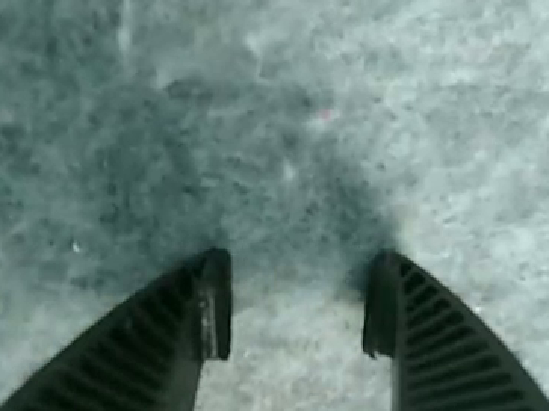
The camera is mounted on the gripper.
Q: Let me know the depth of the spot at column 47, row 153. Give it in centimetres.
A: Estimated at 11.5 cm.
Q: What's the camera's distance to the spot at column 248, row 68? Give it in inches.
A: I'd estimate 4.4 in.
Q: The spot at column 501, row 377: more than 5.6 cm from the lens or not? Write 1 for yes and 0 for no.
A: 1
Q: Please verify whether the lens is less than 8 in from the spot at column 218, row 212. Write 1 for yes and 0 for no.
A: 1
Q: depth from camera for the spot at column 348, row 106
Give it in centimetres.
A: About 11.3 cm.
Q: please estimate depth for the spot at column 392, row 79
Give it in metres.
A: Roughly 0.111 m.
